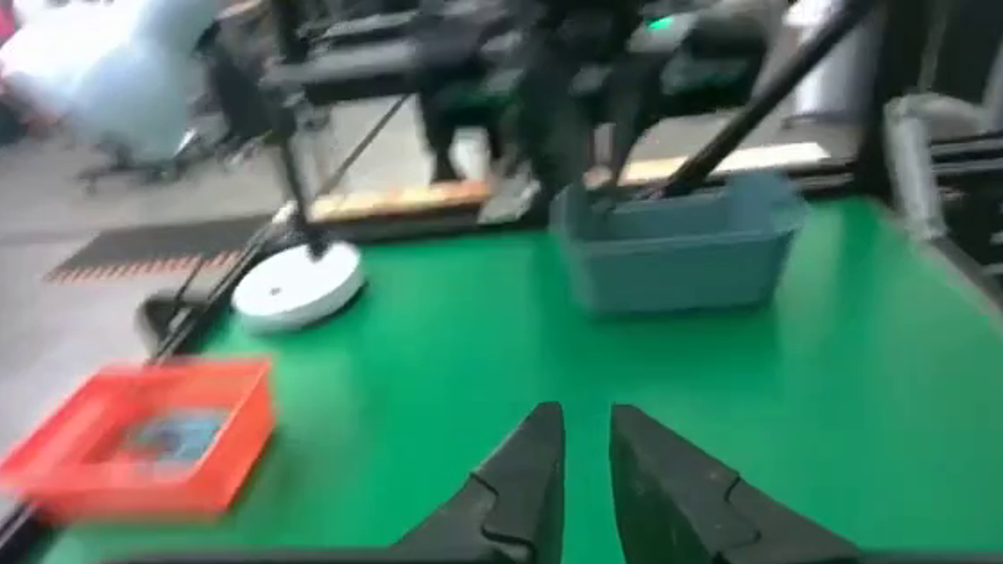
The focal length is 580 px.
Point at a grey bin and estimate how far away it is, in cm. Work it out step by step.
Pixel: (679, 253)
Edge pixels: (563, 254), (792, 235)
Size in the image = sqrt((792 - 563)^2 + (254 - 235)^2) = 230 px
True size ≈ 18.4 cm
Distance = focal length * true size / size in the image = 580 * 18.4 / 230 = 46.4 cm
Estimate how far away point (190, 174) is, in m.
3.939
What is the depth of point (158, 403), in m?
0.462
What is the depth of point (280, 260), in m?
0.644
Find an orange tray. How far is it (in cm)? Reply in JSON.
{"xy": [70, 439], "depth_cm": 42.4}
